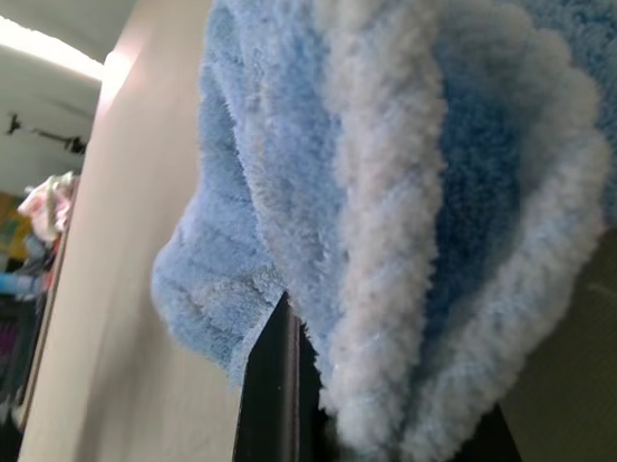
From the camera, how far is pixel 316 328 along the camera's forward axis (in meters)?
0.063

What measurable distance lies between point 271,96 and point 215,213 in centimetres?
5.9

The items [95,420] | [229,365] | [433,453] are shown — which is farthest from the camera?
[95,420]

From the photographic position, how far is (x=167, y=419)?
23.1 cm

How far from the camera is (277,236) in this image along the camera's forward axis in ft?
0.208

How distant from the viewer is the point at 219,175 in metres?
0.114

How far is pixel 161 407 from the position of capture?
0.241 meters

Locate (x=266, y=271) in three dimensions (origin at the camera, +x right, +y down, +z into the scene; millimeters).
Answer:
(-10, 10, 107)

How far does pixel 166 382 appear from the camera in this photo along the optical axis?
0.243 metres

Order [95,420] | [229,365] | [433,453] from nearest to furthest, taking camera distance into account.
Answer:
1. [433,453]
2. [229,365]
3. [95,420]

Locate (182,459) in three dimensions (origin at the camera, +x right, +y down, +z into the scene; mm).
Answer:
(-60, 109, 208)

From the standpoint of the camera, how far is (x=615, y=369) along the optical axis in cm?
7.6

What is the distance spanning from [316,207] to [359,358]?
0.82 inches

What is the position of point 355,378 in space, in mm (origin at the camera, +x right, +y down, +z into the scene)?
(6, 19, 56)

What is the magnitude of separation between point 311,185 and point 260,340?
25 mm

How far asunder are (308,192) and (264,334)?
23mm

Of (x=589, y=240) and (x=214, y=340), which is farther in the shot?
(x=214, y=340)

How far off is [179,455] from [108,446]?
12.0 centimetres

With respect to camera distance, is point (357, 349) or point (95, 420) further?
point (95, 420)

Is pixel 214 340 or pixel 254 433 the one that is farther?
pixel 214 340

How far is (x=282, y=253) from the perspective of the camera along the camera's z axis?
2.49 inches

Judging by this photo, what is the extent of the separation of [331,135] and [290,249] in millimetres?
17

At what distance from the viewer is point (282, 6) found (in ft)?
0.202
